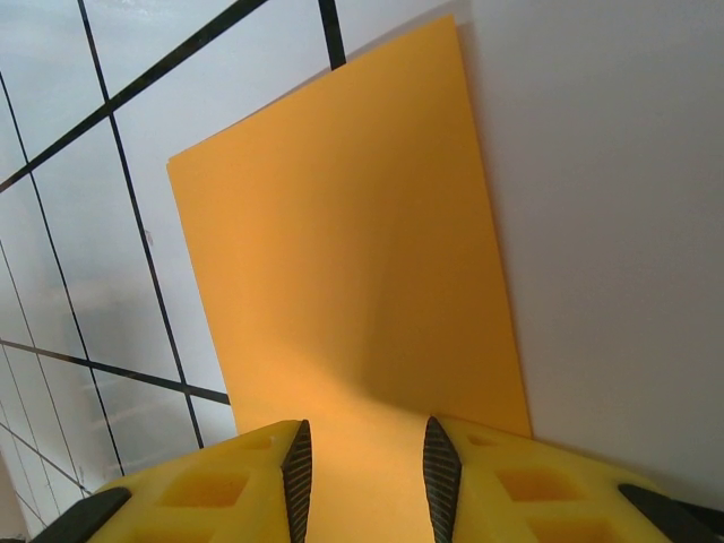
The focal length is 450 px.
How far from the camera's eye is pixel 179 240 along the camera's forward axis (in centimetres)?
13.9

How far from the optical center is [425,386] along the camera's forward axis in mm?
90

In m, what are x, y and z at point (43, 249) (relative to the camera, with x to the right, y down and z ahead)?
(-0.164, -0.014, 0.229)

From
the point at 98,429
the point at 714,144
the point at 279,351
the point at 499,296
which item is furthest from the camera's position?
the point at 98,429

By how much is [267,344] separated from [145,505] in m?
0.061

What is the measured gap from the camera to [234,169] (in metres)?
0.112

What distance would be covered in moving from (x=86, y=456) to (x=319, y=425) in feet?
0.792

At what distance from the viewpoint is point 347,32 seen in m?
0.082

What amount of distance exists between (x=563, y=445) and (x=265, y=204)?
0.080m

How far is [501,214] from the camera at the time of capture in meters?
0.072

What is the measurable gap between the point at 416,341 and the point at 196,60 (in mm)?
88

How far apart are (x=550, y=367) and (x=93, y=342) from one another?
0.216 meters

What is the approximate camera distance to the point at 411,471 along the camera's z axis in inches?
3.91

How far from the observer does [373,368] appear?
98mm

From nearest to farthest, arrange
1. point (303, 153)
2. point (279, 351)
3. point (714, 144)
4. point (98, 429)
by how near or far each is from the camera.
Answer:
point (714, 144) < point (303, 153) < point (279, 351) < point (98, 429)

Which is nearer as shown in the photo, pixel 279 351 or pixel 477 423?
pixel 477 423

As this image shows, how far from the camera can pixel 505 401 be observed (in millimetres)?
80

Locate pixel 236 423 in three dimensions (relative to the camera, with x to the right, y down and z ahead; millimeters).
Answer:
(-40, 47, 142)

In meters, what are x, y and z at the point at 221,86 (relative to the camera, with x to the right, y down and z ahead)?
(-0.034, -0.046, 0.108)

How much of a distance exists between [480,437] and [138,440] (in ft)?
0.620

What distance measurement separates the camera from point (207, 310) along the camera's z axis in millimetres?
138

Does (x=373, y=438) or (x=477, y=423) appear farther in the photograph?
(x=373, y=438)

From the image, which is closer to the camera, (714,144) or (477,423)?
(714,144)
